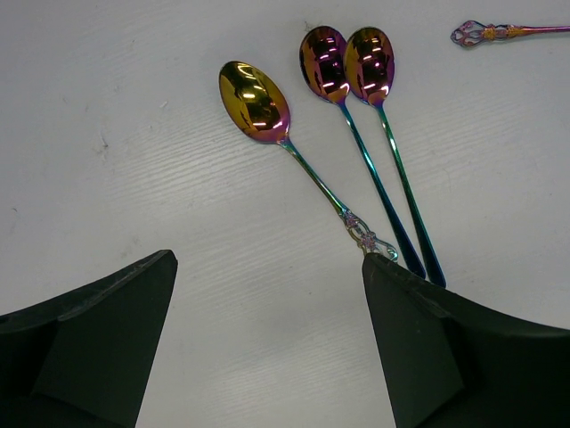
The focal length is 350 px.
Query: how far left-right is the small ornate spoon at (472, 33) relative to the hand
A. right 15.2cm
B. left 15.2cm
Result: A
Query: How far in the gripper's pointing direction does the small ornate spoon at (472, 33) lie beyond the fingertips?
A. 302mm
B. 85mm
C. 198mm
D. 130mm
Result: C
